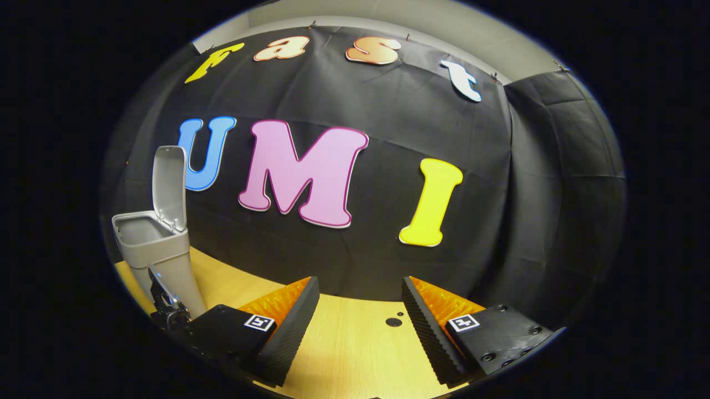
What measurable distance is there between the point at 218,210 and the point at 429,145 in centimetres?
72.2

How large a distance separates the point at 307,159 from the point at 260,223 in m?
0.262

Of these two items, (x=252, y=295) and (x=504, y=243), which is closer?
(x=252, y=295)

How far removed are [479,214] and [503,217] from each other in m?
0.168

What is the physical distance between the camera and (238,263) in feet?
1.715

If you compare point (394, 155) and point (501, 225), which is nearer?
point (394, 155)

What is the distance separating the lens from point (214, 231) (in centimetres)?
48.4

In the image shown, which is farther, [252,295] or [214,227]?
[214,227]

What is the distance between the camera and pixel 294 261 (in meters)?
0.517

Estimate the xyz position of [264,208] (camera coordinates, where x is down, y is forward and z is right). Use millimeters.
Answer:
(13, 473, -274)

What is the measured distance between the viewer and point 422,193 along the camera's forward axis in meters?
0.492

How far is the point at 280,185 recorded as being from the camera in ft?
1.514

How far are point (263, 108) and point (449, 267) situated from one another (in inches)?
34.77

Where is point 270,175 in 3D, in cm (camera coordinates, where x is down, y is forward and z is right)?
(-9.3, 45.4, -24.4)

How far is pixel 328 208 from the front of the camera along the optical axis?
48.1 cm

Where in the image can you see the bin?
(158, 252)

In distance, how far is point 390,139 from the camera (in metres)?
0.463

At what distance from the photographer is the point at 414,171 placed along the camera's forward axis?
1.577ft
